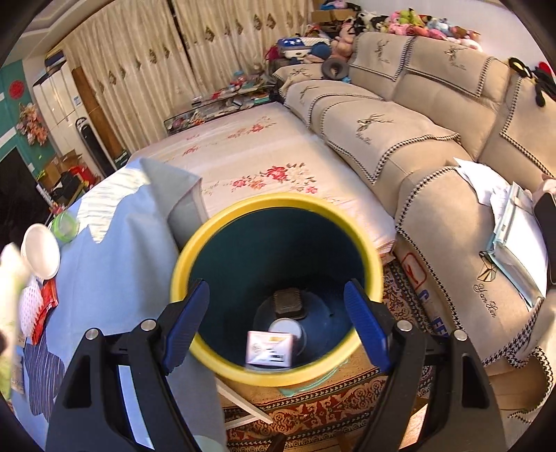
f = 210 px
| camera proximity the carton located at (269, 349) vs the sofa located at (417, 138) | The carton |
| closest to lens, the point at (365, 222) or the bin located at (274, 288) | The bin located at (274, 288) |
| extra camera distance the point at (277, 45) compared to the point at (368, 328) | 154.6 centimeters |
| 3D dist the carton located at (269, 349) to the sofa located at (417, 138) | 88.6 centimeters |
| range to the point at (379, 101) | 103.1 centimeters |
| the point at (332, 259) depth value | 29.1 centimeters |
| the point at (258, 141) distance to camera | 144.5 centimeters |
